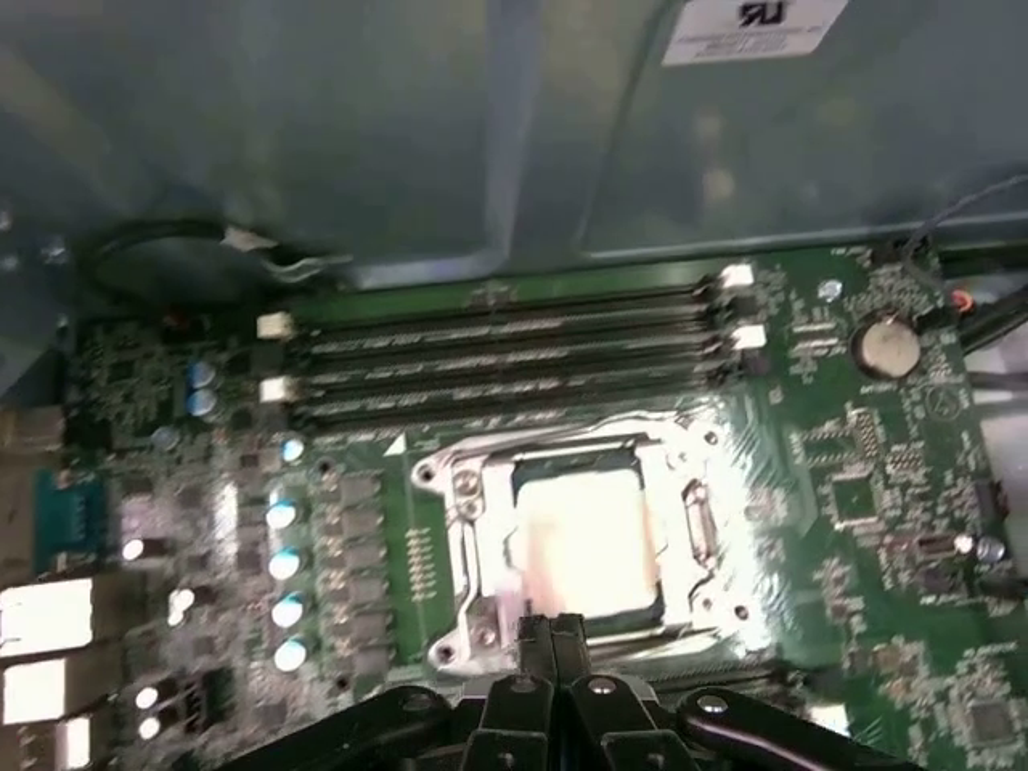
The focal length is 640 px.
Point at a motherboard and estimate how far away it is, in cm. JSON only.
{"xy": [718, 458], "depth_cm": 21.3}
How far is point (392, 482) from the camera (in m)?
0.207
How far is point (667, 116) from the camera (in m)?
0.141
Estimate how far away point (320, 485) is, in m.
0.205
